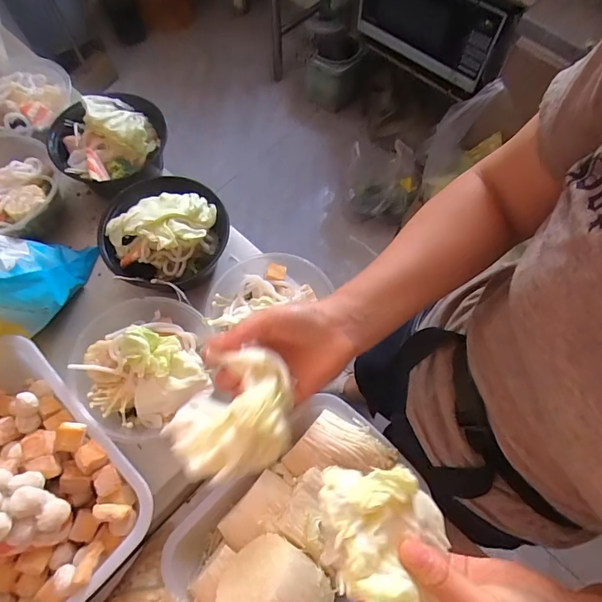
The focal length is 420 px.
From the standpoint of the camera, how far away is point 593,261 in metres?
0.249

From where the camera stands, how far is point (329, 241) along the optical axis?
5.774ft

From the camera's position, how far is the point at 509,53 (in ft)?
3.697

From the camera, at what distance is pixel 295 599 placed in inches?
15.80

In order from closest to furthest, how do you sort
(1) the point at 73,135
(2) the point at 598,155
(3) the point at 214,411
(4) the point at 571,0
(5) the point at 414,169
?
1. (2) the point at 598,155
2. (3) the point at 214,411
3. (1) the point at 73,135
4. (4) the point at 571,0
5. (5) the point at 414,169

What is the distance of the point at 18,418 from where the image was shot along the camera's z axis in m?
0.472

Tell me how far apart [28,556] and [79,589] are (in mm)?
68

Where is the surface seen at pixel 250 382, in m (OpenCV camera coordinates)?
(-0.039, 0.063, 0.325)

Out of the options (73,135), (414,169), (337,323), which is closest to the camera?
(337,323)

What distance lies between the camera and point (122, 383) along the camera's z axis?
1.635 ft

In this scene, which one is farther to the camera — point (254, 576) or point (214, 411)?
point (254, 576)

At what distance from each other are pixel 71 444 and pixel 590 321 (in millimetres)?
466

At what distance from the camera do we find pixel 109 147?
61.4cm

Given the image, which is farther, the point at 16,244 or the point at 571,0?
the point at 571,0

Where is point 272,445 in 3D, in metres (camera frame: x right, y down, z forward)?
(-0.021, 0.109, 0.314)

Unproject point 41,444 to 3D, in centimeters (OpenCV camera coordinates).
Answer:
(-26.4, 14.6, 42.5)

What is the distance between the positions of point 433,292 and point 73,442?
0.391 m

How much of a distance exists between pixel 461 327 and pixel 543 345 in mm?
192

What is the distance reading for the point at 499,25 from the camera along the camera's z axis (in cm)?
114.7

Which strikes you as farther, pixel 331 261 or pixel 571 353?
pixel 331 261

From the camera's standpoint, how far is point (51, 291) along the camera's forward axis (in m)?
0.534

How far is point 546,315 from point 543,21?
1.168 metres

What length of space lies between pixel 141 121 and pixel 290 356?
0.468 m
